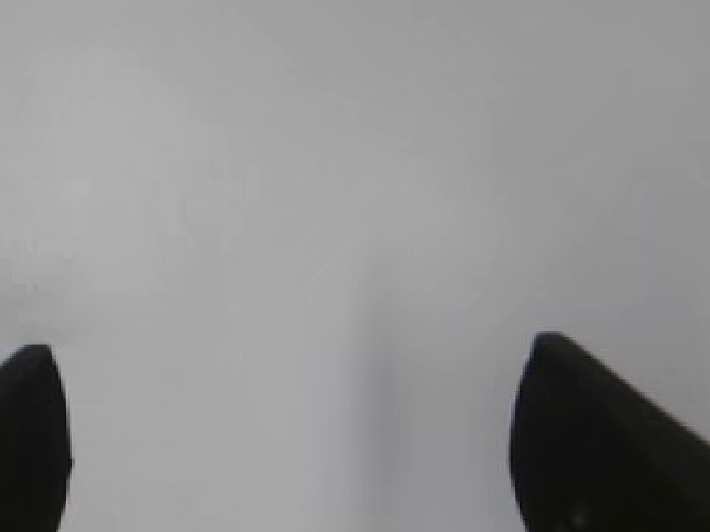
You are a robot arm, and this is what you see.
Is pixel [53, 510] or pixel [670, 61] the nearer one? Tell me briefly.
The closer one is pixel [53, 510].
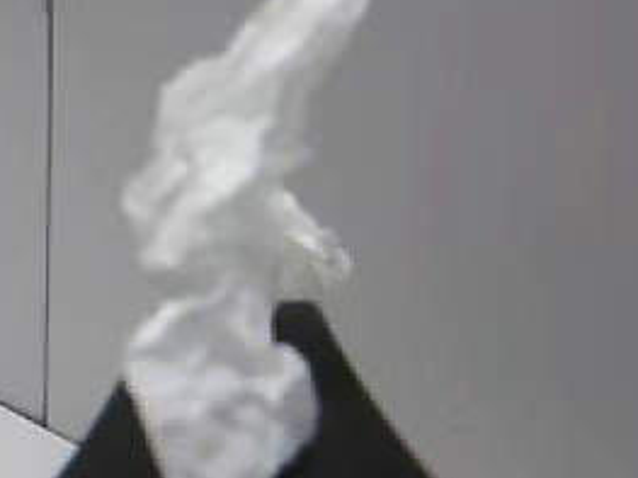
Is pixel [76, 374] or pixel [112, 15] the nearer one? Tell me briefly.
The closer one is pixel [112, 15].
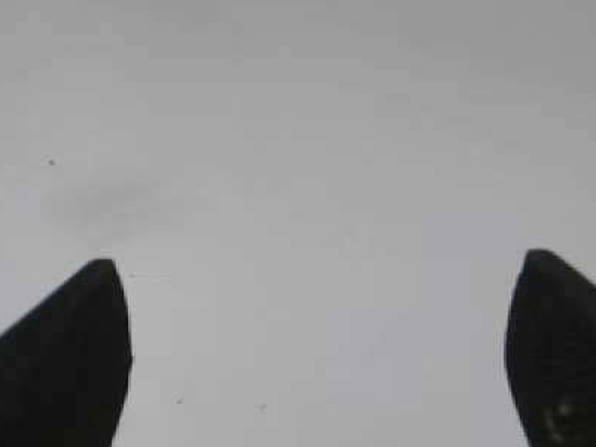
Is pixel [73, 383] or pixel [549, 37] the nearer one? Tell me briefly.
The closer one is pixel [73, 383].
